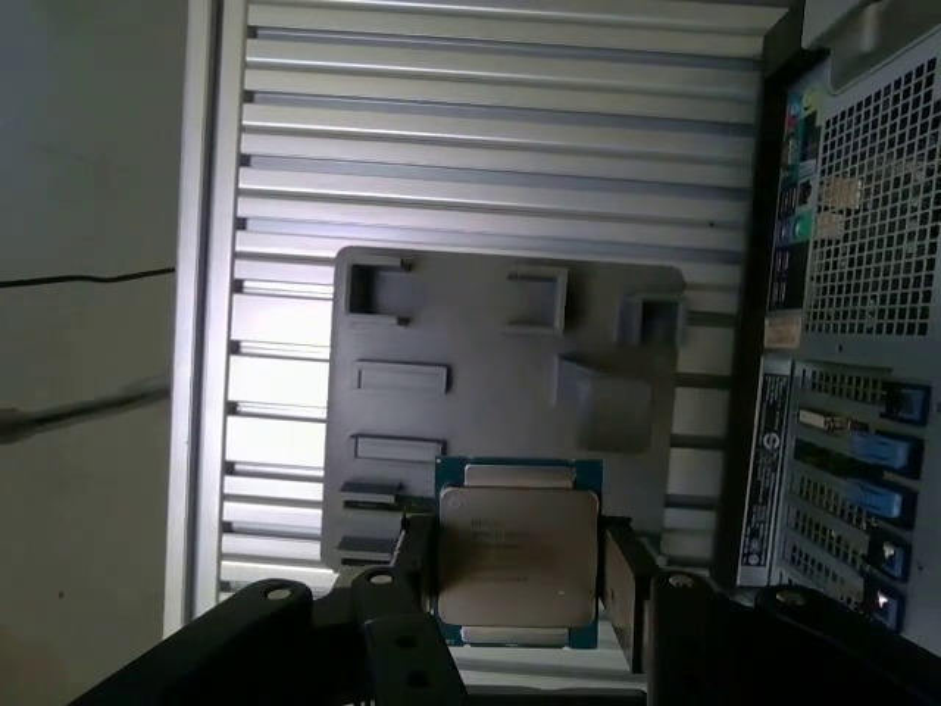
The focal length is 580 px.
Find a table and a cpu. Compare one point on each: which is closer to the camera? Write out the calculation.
Table: pixel (485, 133), depth ~ 36.3 cm
Cpu: pixel (516, 550), depth ~ 15.6 cm
Compare the depths: 15.6 < 36.3
Closer to the camera: cpu
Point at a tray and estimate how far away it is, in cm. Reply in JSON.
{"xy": [485, 316], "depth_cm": 36.2}
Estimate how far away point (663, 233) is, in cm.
36.4
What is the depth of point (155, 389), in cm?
71.1
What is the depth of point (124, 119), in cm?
118.0
